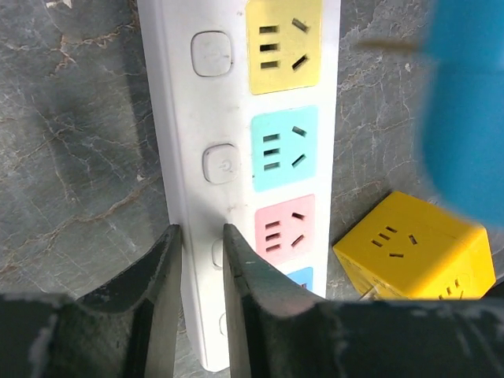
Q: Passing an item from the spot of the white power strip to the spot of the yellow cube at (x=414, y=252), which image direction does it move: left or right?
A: right
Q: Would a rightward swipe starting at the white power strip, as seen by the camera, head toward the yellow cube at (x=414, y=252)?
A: yes
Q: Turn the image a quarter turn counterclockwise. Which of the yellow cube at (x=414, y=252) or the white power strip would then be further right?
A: the yellow cube
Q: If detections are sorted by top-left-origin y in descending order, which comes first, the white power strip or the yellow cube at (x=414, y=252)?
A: the yellow cube
